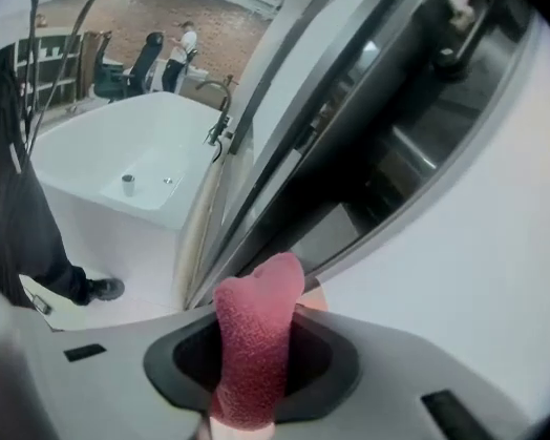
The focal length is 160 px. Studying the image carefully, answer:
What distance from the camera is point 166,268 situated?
460mm

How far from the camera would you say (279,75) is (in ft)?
3.274

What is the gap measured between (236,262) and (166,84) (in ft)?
12.393

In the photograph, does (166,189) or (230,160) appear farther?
(230,160)

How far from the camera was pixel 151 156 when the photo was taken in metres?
0.995

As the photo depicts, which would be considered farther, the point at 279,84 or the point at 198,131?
the point at 198,131

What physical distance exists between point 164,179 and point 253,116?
3.584ft

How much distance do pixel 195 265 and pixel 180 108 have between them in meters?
1.327

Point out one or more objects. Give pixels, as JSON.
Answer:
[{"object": "pink towelling cloth", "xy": [254, 348]}]

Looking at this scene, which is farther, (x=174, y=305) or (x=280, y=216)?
(x=174, y=305)

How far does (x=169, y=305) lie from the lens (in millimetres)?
629

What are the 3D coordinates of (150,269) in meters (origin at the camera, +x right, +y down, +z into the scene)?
(-0.445, 0.180, 0.457)

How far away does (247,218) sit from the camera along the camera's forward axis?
24.3cm

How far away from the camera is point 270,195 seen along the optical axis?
20.0 centimetres

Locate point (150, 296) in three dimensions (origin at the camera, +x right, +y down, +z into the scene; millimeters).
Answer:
(-582, 369, 575)

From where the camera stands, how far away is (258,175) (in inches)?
8.31

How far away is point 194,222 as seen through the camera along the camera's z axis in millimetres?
1020

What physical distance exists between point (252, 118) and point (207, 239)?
1.323m
